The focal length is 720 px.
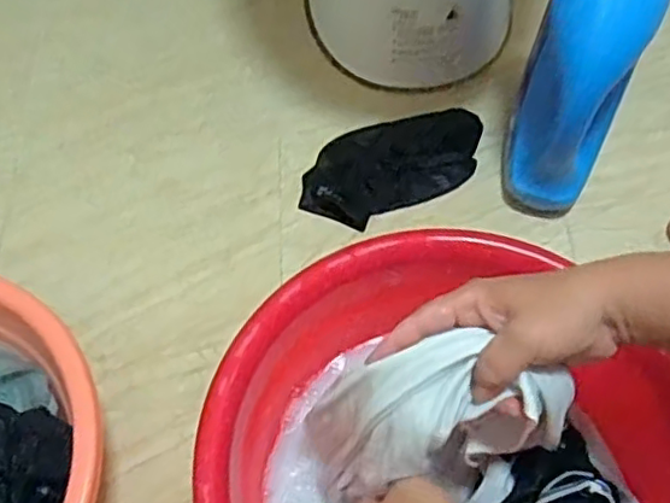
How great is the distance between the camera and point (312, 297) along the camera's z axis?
585 mm

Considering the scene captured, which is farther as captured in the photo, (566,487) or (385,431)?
(566,487)

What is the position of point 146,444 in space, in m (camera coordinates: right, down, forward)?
(-0.168, 0.172, 0.631)

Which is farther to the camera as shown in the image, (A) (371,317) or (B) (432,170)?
(B) (432,170)

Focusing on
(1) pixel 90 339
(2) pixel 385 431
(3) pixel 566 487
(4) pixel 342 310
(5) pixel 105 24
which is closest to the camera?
(2) pixel 385 431

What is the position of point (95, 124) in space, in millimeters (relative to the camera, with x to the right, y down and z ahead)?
(-273, -144, 817)

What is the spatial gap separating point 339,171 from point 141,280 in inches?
9.17

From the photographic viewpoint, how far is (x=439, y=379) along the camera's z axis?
448 mm

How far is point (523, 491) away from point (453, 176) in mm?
339

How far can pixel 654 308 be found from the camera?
0.413m

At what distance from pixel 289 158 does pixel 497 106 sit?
0.235m

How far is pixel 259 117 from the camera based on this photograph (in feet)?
2.637

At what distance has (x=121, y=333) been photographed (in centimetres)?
68.5

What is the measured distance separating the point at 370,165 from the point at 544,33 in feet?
0.703

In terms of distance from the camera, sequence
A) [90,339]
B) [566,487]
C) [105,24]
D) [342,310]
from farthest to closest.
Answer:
1. [105,24]
2. [90,339]
3. [342,310]
4. [566,487]

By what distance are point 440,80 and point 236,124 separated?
0.237 meters

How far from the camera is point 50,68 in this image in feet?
2.816

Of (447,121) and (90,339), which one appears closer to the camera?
(90,339)

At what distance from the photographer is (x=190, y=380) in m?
0.659

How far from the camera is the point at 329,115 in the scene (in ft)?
2.643

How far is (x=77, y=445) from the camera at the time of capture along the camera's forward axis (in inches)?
21.23

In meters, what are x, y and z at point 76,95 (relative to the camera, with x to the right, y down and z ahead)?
(-0.303, -0.182, 0.840)

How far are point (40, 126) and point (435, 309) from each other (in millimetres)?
567
